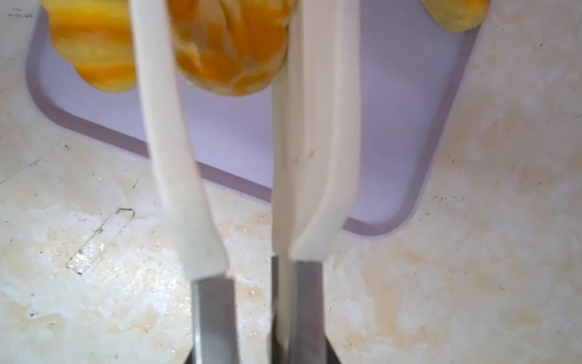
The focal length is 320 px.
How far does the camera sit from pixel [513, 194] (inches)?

10.3 inches

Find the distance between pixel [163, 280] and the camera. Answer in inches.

8.7 inches

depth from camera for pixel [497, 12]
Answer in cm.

24.2 centimeters

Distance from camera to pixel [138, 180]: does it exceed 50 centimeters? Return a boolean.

False

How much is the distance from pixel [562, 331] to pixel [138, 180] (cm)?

34.1 centimeters

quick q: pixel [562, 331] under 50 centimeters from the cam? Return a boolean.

True

